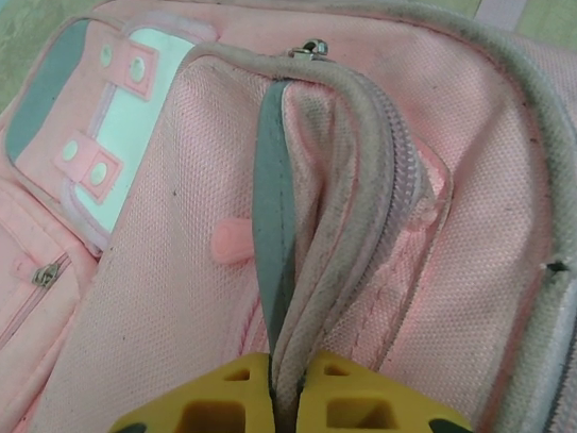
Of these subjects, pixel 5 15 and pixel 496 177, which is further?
pixel 5 15

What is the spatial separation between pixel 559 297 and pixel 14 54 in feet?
1.71

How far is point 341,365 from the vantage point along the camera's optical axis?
8.2cm

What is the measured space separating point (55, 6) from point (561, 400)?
21.07 inches

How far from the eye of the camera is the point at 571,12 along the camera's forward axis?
0.25 meters

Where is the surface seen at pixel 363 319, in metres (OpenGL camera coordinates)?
(0.019, -0.026, -0.105)

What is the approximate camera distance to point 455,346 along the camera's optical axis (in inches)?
3.96

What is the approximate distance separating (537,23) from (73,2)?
428 mm

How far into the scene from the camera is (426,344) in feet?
0.34

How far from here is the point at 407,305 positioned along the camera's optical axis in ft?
0.35

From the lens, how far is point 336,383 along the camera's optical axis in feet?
0.24

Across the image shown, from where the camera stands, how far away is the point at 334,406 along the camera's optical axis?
70 millimetres

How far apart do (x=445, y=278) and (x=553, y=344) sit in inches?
1.06

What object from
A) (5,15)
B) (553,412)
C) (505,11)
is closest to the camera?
(553,412)

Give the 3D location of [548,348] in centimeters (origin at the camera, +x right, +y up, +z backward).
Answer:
(5.6, -2.9, -9.0)

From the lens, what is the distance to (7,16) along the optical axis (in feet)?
1.53

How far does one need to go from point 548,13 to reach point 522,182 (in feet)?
0.68

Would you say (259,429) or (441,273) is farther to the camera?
(441,273)

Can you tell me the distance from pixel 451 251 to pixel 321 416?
2.48 inches

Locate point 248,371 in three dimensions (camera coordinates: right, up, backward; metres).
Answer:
(-0.008, -0.030, -0.080)

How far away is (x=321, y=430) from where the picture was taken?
60 millimetres

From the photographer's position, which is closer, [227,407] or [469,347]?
[227,407]

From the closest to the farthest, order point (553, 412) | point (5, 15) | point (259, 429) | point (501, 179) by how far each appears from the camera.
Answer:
point (259, 429)
point (553, 412)
point (501, 179)
point (5, 15)
